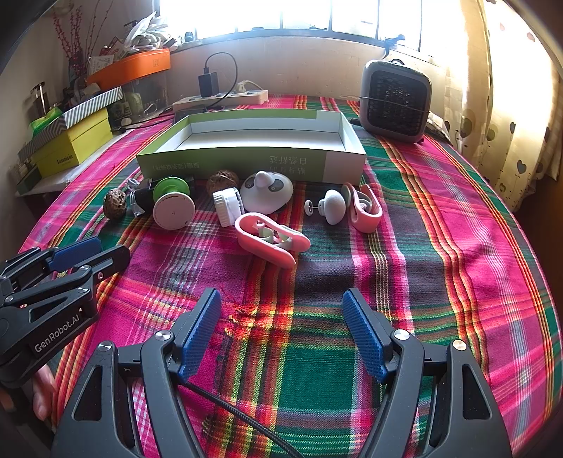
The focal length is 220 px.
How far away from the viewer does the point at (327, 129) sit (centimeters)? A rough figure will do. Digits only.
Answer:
29
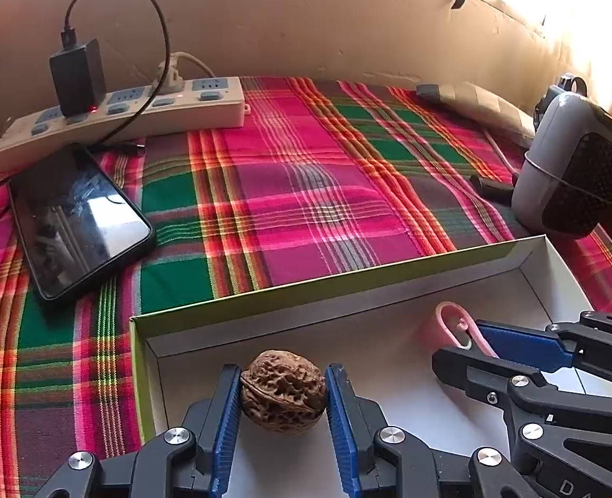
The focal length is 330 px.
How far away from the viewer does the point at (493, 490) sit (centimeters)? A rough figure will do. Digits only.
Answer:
5
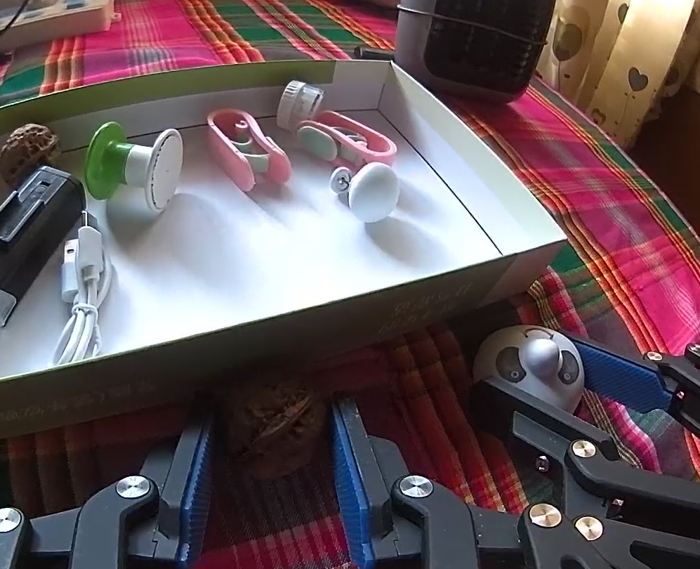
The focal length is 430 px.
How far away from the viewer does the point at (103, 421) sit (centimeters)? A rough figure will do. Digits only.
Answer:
11
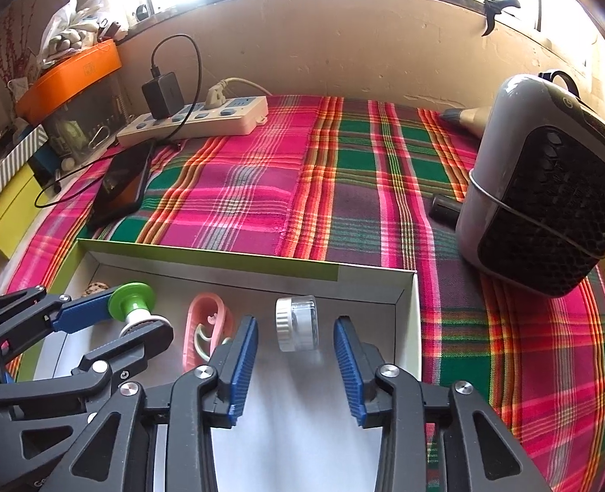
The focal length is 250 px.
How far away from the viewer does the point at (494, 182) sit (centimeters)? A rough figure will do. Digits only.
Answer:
10
